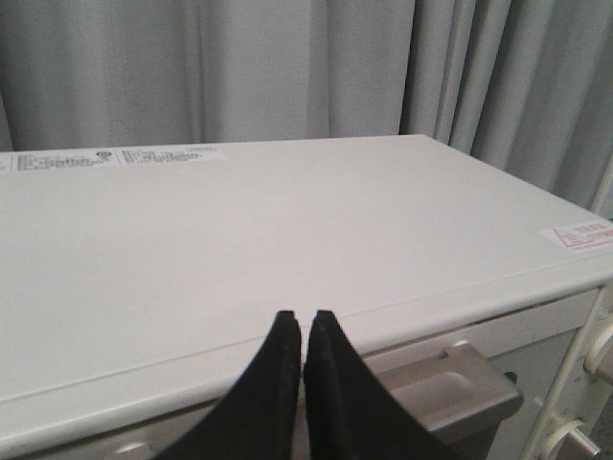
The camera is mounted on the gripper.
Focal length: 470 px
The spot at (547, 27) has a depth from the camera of 574 mm.
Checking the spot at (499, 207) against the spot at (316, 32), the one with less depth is the spot at (499, 207).
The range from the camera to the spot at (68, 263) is 172 mm.
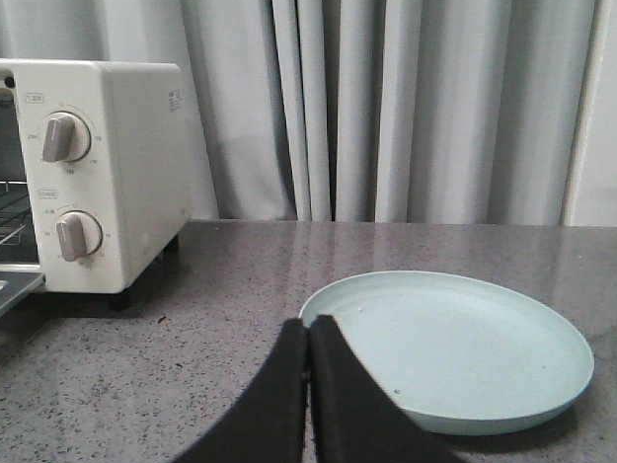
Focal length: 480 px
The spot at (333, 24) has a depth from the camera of 631 mm.
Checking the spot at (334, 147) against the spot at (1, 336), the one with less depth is the spot at (1, 336).
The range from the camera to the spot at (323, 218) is 691 mm.
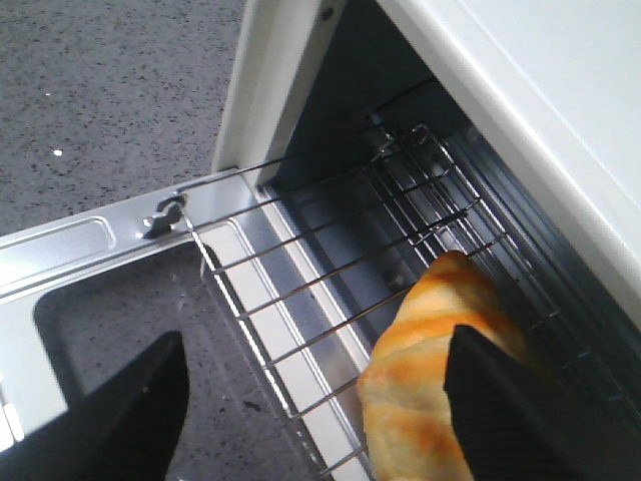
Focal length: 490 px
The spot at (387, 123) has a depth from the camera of 280 mm.
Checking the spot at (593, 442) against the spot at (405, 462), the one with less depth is the spot at (593, 442).
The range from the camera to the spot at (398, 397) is 178 mm.
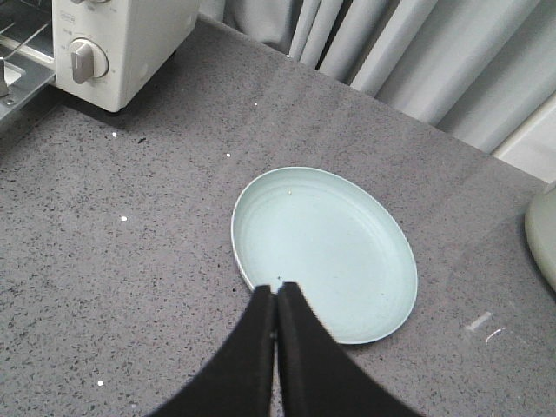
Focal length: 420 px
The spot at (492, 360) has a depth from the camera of 435 mm.
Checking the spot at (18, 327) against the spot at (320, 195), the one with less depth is the spot at (18, 327).
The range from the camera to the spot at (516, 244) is 572 mm.
